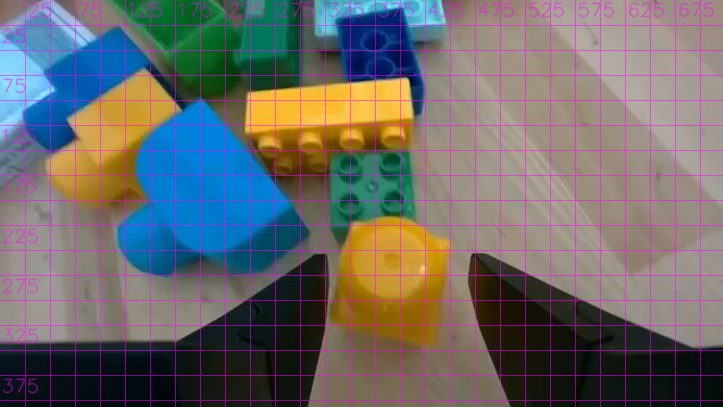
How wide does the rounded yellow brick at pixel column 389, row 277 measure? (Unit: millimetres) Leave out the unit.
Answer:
30
